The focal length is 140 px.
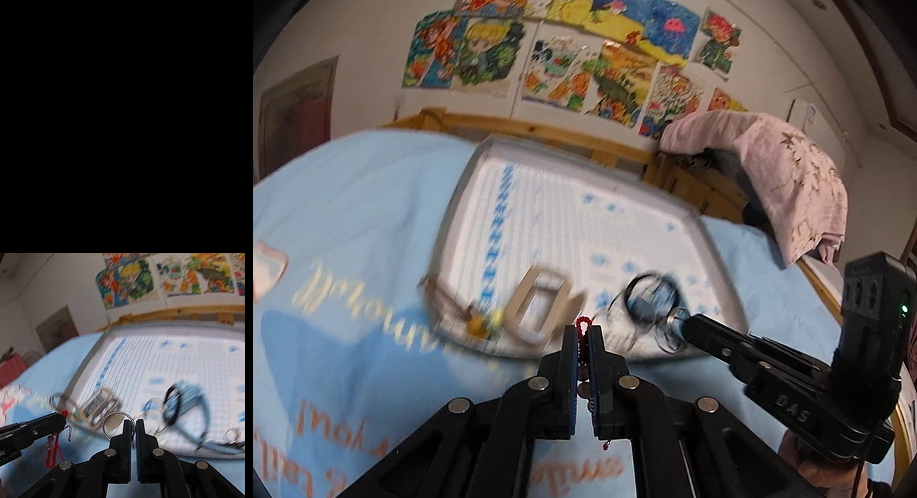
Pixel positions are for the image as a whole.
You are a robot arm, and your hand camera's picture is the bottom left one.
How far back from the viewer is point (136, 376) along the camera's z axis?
0.26 meters

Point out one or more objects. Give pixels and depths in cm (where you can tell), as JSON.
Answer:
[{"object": "bracelet", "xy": [55, 448]}, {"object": "blue watch", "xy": [197, 400], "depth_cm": 16.8}]

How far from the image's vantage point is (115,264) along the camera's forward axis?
3.071ft

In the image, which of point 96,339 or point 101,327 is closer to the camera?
point 96,339

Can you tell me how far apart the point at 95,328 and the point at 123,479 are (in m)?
1.48

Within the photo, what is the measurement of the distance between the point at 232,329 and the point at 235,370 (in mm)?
104

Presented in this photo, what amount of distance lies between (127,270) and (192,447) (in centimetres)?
121.7

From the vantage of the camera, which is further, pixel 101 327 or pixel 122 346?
pixel 101 327

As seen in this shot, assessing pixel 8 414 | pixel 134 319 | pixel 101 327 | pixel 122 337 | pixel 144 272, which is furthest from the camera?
pixel 101 327

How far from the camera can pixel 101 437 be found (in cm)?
20.0

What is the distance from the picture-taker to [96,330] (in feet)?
4.67

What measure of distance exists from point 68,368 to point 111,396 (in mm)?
189

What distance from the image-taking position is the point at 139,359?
11.16 inches

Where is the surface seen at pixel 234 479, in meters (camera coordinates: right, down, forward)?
(0.120, 0.110, 0.087)

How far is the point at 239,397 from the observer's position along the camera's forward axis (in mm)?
160

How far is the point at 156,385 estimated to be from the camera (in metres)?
0.23

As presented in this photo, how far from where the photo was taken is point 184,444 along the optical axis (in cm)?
15.4

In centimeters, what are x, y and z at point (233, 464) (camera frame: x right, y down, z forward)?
(12.7, 10.0, 10.3)
